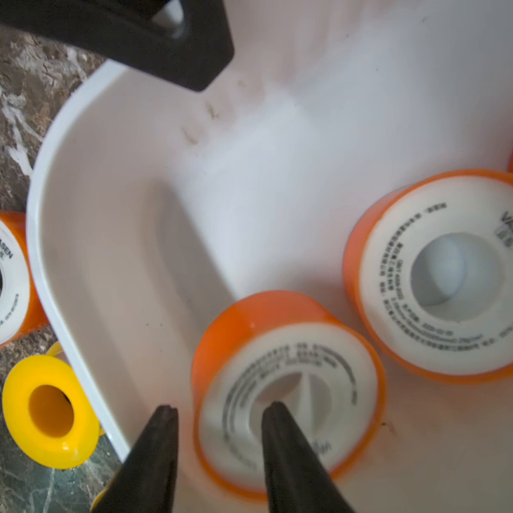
Question: With the yellow spool located at 51,419 as the goal, is the required motion of the white-and-orange spool located at 467,271 to the left or to the right in the image?
A) left
B) right
Answer: A

Question: In the image, should the yellow spool located at 51,419 move up or down to reach the white-and-orange spool located at 467,271?
A) down
B) up
Answer: B

